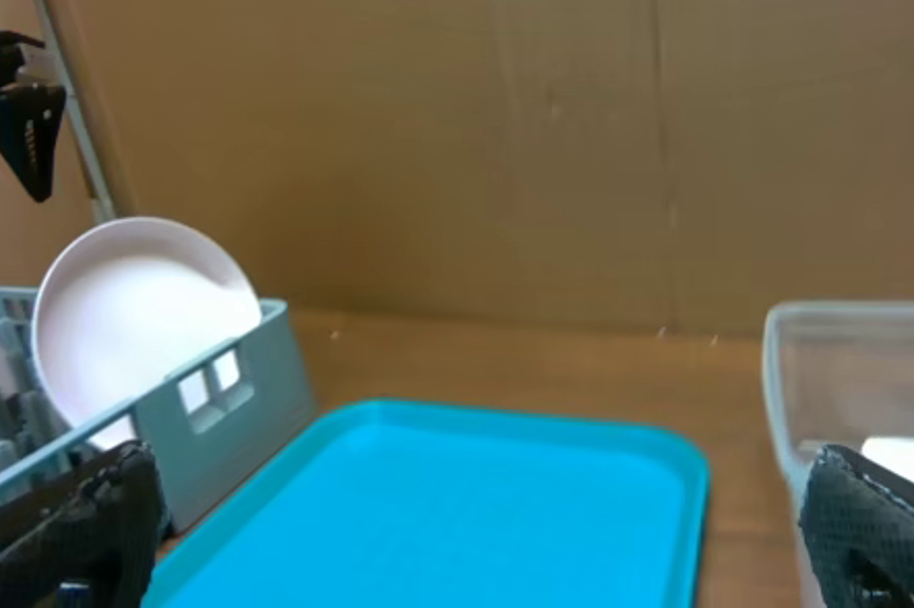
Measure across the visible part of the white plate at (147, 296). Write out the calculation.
Real size ≈ 16.6 cm
Edges: (34, 361), (222, 248)
Size in the image = √((222 − 34)² + (361 − 248)²) = 219 px
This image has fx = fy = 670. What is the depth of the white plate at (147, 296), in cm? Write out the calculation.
Depth = focal length × real size / size in the image = 670 × 16.6 / 219 = 50.8 cm
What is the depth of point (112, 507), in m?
0.083
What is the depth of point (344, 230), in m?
0.786
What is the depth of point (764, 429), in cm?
47.9
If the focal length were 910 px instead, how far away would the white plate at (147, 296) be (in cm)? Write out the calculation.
Depth = focal length × real size / size in the image = 910 × 16.6 / 219 = 69.0 cm
